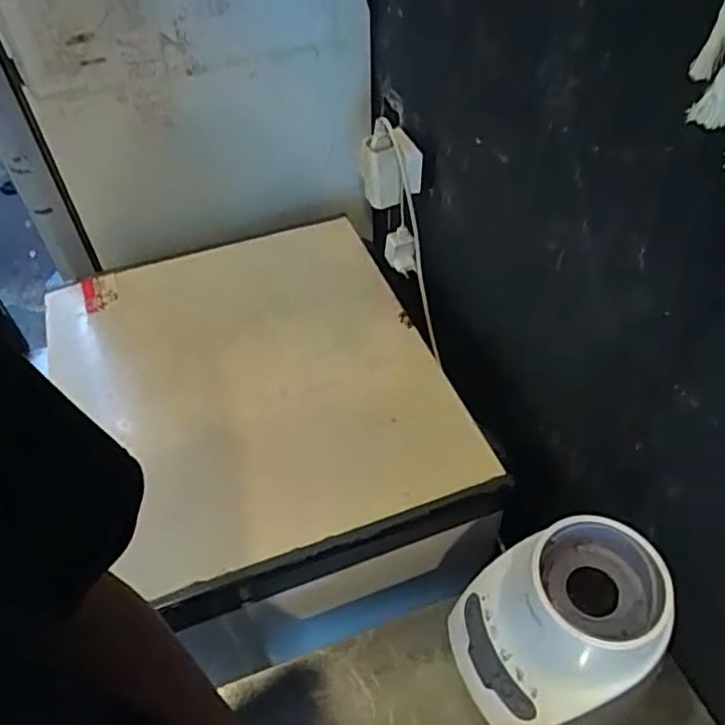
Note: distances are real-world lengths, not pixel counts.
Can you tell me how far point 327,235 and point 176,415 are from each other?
37.2 centimetres

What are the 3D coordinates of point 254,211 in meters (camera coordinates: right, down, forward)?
(-0.173, -0.242, 1.008)

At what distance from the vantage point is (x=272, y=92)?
0.887 metres

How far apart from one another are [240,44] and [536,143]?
17.34 inches

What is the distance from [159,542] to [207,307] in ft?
1.306

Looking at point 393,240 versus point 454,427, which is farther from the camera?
point 393,240

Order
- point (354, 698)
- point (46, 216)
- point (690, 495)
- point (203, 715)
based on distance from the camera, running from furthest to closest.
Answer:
point (46, 216), point (354, 698), point (690, 495), point (203, 715)

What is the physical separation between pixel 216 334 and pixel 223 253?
19.7 centimetres

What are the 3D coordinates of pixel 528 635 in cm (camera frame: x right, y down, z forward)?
(14.5, 24.0, 55.2)

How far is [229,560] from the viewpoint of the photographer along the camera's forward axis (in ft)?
2.143

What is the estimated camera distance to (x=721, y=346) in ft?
1.601

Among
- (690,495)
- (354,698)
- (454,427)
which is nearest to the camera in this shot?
(690,495)

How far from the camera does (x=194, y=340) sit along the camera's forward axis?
86.7cm

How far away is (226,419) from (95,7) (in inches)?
19.81

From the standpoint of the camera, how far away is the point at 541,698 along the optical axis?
1.794ft

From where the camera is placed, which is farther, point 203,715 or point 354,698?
point 354,698

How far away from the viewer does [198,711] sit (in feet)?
1.407

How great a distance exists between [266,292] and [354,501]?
394mm

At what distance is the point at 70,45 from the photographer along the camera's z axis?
74.0 centimetres

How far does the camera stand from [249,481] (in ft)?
2.394

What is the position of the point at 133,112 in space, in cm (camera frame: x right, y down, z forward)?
(-30.5, -33.3, 83.9)

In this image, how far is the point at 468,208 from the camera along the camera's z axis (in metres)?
0.780

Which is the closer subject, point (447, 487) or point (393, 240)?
point (447, 487)
